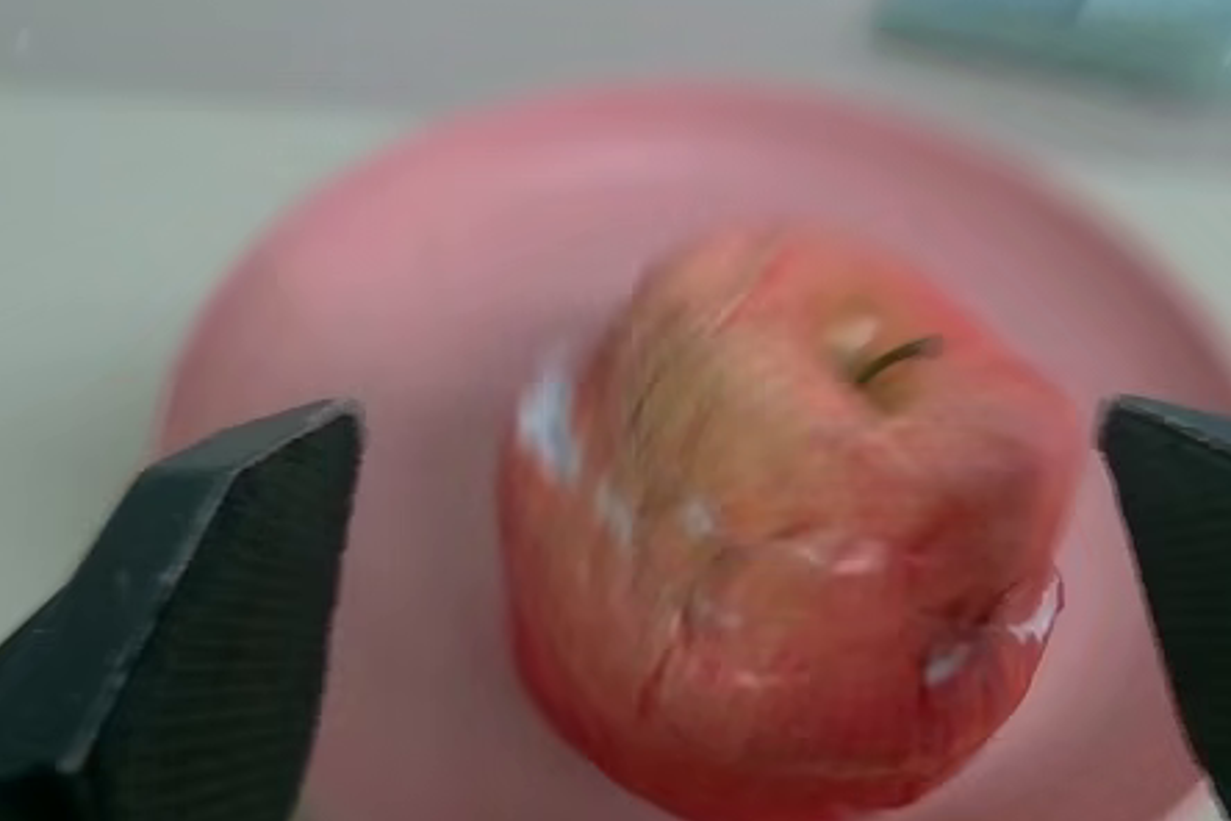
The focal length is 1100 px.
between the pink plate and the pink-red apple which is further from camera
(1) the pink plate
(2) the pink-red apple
(1) the pink plate
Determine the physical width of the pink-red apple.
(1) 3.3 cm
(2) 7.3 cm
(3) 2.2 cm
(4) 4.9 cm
(2) 7.3 cm
